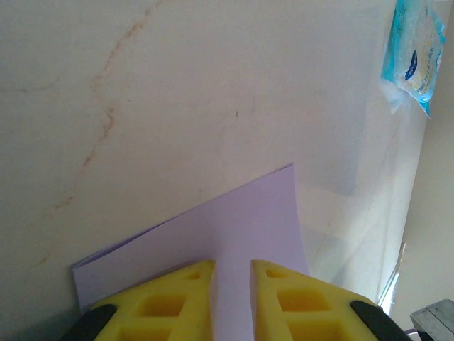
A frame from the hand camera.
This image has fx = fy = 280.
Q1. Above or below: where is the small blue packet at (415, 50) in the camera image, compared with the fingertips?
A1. above

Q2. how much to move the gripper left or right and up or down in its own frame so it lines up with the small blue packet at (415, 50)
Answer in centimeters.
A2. right 15.4 centimeters, up 6.2 centimeters

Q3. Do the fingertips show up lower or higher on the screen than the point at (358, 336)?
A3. higher

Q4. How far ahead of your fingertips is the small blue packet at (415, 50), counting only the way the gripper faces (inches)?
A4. about 7.2 inches

